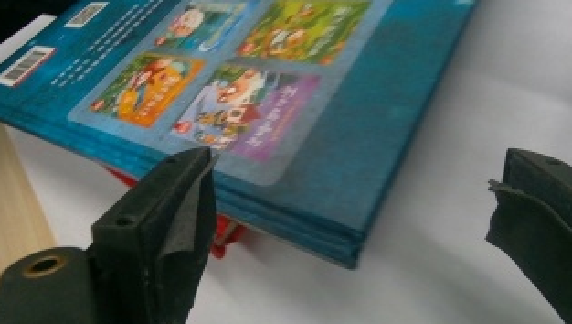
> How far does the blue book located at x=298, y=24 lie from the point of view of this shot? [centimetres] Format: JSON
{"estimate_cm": 19.2}
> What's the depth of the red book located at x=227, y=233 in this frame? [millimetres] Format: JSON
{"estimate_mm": 169}
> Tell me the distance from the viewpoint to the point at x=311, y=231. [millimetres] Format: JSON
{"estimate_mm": 124}
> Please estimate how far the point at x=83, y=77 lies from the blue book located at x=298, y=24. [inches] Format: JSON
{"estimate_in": 5.3}
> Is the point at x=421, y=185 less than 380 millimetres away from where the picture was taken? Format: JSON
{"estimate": true}
